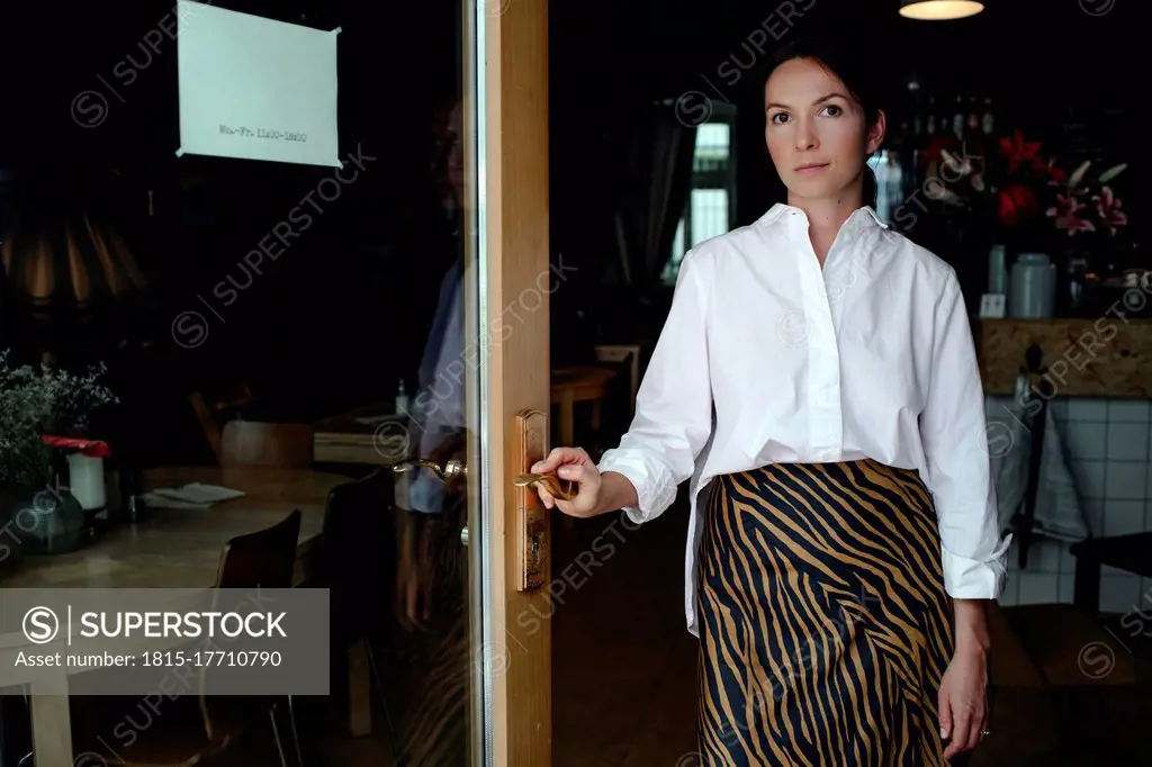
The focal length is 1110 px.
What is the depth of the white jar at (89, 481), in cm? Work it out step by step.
Edge pixels: (82, 453), (86, 511)
True size ≈ 11.4 cm
Size in the image = √((86 − 82)² + (511 − 453)²) = 58 px
Depth = focal length × true size ÷ size in the image = 1110 × 11.4 ÷ 58 = 218.2 cm
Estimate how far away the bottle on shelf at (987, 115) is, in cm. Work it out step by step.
Edge pixels: (988, 99), (988, 135)
True size ≈ 21.9 cm
Size in the image = 135 − 99 = 36 px
Depth = focal length × true size ÷ size in the image = 1110 × 21.9 ÷ 36 = 675.2 cm
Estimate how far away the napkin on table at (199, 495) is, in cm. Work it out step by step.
Edge pixels: (142, 495), (244, 495)
True size ≈ 24.9 cm
Size in the image = 244 − 142 = 102 px
Depth = focal length × true size ÷ size in the image = 1110 × 24.9 ÷ 102 = 271.0 cm
